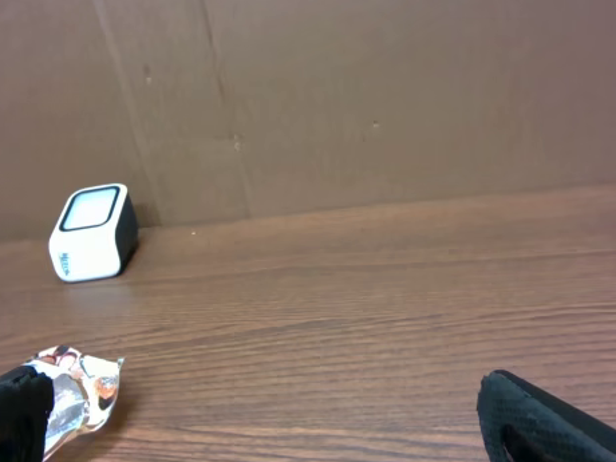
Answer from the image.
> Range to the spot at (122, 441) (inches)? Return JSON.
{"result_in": 12.1}
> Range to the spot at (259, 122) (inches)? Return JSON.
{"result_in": 23.1}
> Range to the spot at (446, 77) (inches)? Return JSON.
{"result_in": 21.2}
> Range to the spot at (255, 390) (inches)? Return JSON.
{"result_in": 13.3}
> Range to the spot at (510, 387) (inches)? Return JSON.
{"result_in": 3.4}
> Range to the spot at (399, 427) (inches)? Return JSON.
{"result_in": 11.6}
